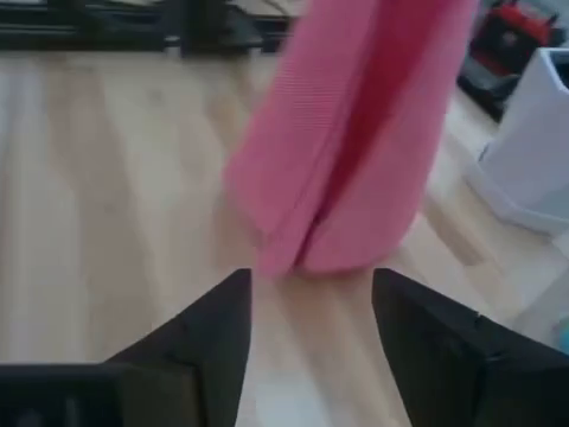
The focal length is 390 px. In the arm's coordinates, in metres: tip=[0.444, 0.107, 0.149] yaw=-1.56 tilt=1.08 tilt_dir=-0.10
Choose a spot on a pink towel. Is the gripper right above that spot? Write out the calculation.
Pink towel: at (326, 172)
Spot straight below the gripper: (237, 418)
Gap right in the picture ≈ 0.035 m
Gap up in the picture ≈ 0.123 m
Picture right, in the arm's axes = (cos(yaw), sin(yaw)) = (cos(-1.56), sin(-1.56)) = (0.011, -1.000)
Picture up, in the arm's axes = (-sin(yaw), cos(yaw)) = (1.000, 0.011)
Move = gap right · picture right + gap up · picture up = 0.035 · (0.011, -1.000) + 0.123 · (1.000, 0.011) = (0.123, -0.034) m
Goal = tip + move = (0.444, 0.107) + (0.123, -0.034) = (0.567, 0.073) m
Distance to move = √(0.123² + (-0.034)²) = 0.128 m
Lined up (within 0.02 m)? 0.128 ≥ 0.02, so no
